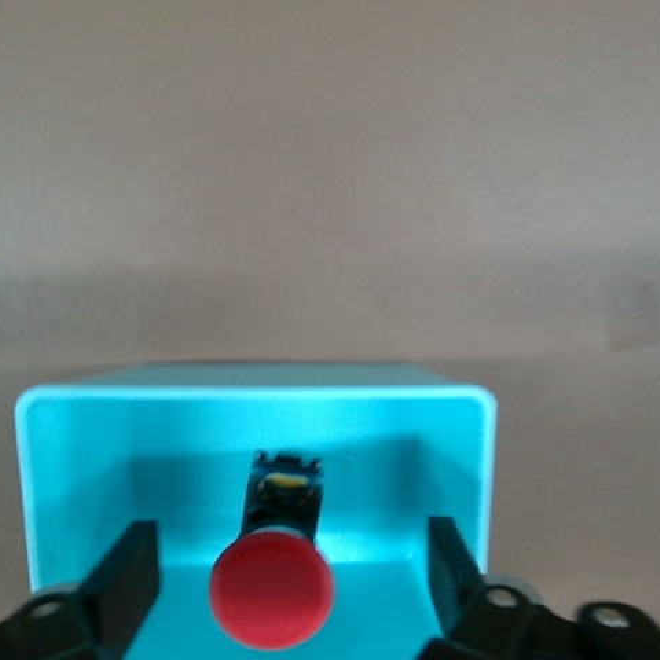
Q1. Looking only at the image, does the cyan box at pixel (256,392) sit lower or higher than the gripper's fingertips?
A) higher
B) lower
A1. A) higher

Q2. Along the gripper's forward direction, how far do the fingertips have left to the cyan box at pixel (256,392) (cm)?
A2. 0.8 centimetres.

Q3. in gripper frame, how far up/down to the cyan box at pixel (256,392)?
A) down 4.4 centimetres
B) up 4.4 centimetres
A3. B) up 4.4 centimetres

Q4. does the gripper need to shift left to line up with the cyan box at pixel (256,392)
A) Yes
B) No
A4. A) Yes

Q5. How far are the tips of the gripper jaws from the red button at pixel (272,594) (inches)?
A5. 0.7 inches.

